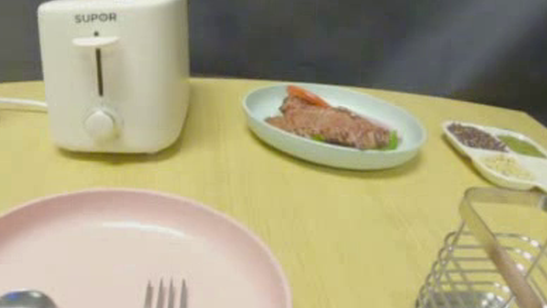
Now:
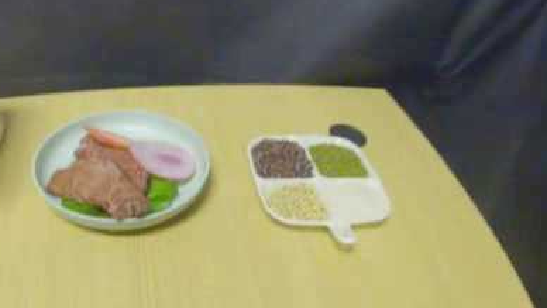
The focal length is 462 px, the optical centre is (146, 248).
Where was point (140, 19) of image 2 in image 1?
[314, 19]
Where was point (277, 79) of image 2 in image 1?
[432, 94]
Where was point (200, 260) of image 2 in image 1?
[440, 202]
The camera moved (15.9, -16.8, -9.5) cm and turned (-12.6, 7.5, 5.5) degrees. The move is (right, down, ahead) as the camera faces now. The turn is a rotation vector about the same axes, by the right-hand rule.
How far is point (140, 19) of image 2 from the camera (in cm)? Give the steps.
Match in image 1: (314, 19)
Lens distortion: too large to triangulate
Depth ~ 64.8 cm
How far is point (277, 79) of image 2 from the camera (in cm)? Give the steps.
Match in image 1: (432, 94)
Lens distortion: too large to triangulate
Depth ~ 72.9 cm
